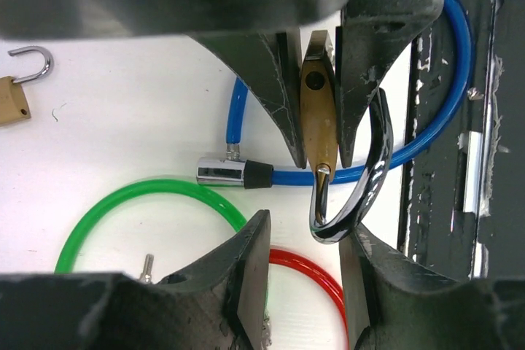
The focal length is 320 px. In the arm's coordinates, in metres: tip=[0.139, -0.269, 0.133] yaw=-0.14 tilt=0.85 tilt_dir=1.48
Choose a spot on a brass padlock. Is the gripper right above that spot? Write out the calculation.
Brass padlock: pixel (13, 112)
Spot straight below the gripper: (314, 192)
Offset right in the image ≈ -0.252 m
Offset up in the image ≈ 0.070 m
Image right, in the arm's axes = (cos(yaw), sin(yaw)) = (cos(-0.14), sin(-0.14)) = (0.990, -0.140)
Image up, in the arm's axes = (-sin(yaw), cos(yaw)) = (0.140, 0.990)
Move = offset right × image right + offset up × image up = -0.252 × (0.990, -0.140) + 0.070 × (0.140, 0.990) = (-0.240, 0.105) m
New position = tip + move = (0.139, -0.269) + (-0.240, 0.105) = (-0.101, -0.164) m
Distance to move = √((-0.240)² + 0.105²) = 0.262 m
Lined up (within 0.02 m)? 0.262 ≥ 0.02, so no
